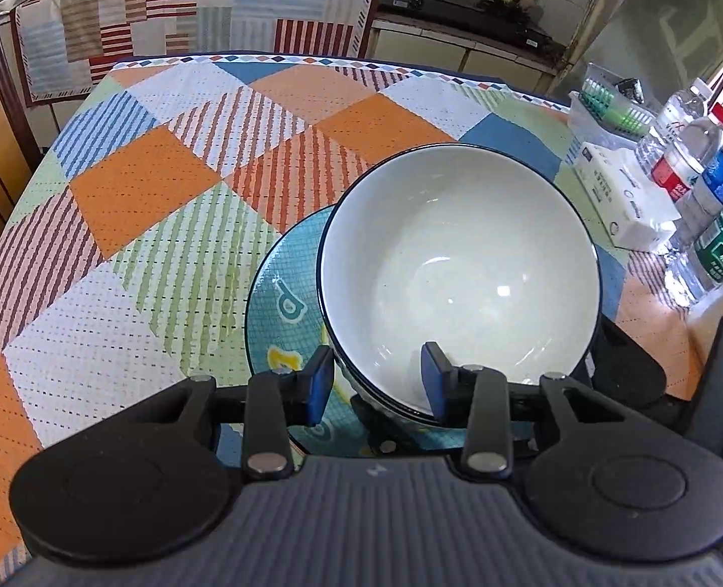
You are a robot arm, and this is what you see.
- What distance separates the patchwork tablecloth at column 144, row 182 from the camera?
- Roughly 0.288 meters.
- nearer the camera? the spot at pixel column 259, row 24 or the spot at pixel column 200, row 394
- The spot at pixel column 200, row 394.
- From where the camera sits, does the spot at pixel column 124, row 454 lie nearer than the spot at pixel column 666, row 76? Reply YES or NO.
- YES.
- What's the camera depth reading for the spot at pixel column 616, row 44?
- Roughly 0.695 meters.
